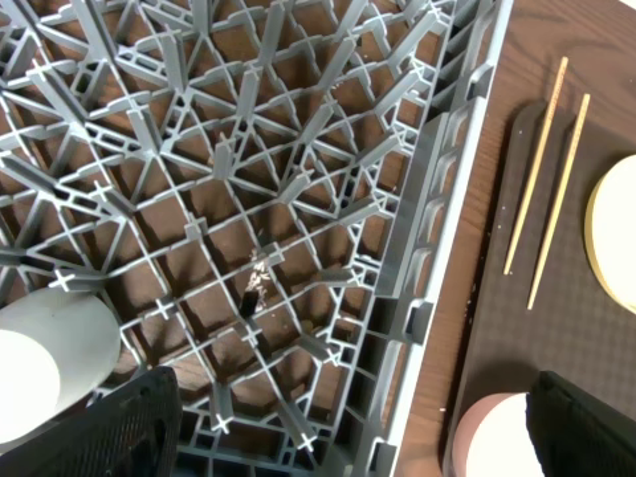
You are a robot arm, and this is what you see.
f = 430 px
**Question:** How far apart are the spot at pixel (x=66, y=123) and the spot at pixel (x=388, y=194) in real space, point to point in mm? A rough figure will do. Number only.
**Answer:** 251

**Question:** Which is closer: the spot at pixel (x=76, y=419), the spot at pixel (x=288, y=347)?
**Answer:** spot at pixel (x=76, y=419)

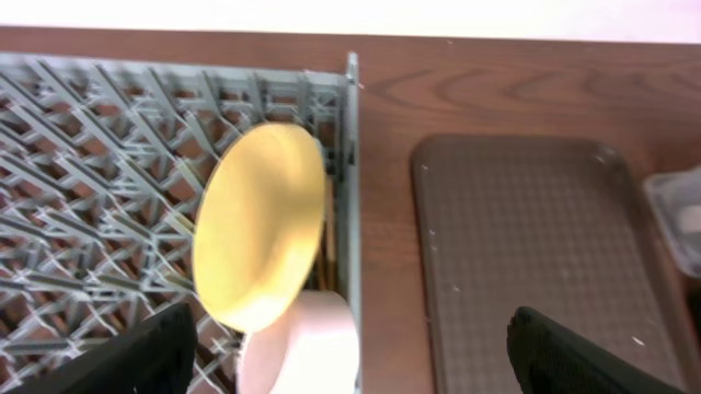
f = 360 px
**Question:** How far apart are the spot at pixel (x=517, y=213) and the spot at pixel (x=597, y=298) in real space, point to point in mm? A rough figure will do. Number only.
**Answer:** 132

**Question:** Which is closer: the spot at pixel (x=517, y=213), the spot at pixel (x=273, y=370)?
**Answer:** spot at pixel (x=273, y=370)

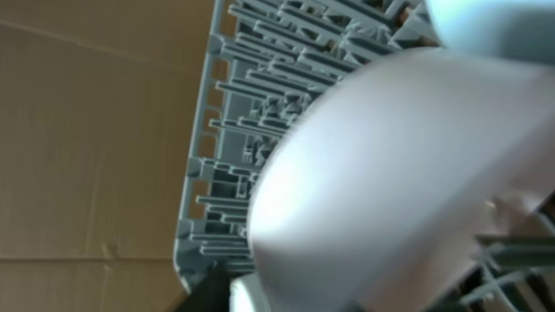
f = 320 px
**Question:** How far apart are the spot at pixel (x=110, y=305) and the spot at pixel (x=389, y=15) in real space, point to point in mm? A rough figure will do. Number only.
**Answer:** 651

**Question:** Which is closer: the spot at pixel (x=389, y=15), the spot at pixel (x=76, y=95)?
**Answer:** spot at pixel (x=389, y=15)

